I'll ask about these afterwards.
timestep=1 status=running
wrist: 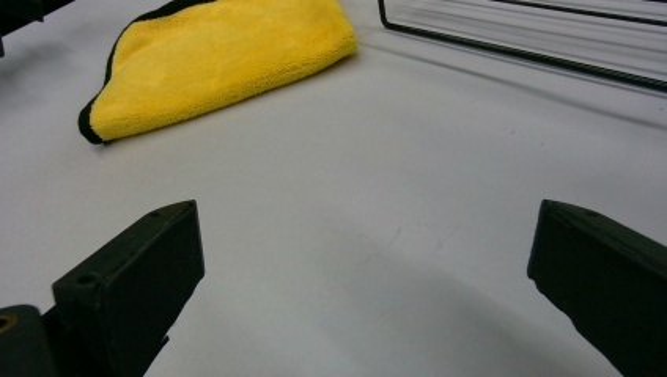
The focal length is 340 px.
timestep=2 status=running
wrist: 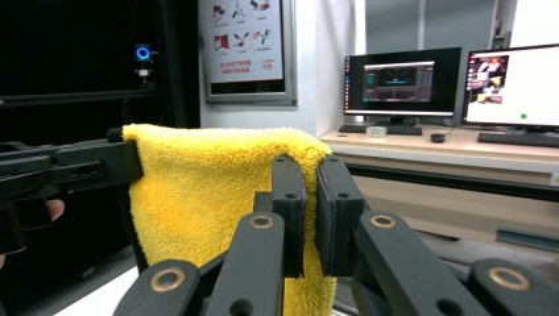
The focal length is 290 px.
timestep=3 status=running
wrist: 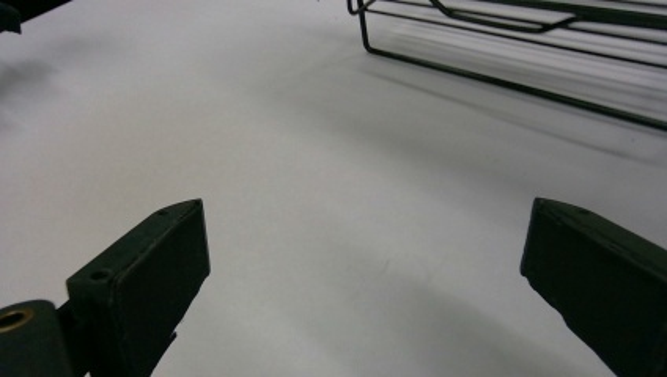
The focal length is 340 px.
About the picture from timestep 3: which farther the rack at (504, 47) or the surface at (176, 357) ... the rack at (504, 47)
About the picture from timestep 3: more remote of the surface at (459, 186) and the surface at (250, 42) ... the surface at (250, 42)
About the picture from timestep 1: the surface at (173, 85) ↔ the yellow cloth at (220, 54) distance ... 1.7 inches
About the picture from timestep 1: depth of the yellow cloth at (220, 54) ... 10.2 inches
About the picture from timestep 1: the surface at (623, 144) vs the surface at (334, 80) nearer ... the surface at (623, 144)
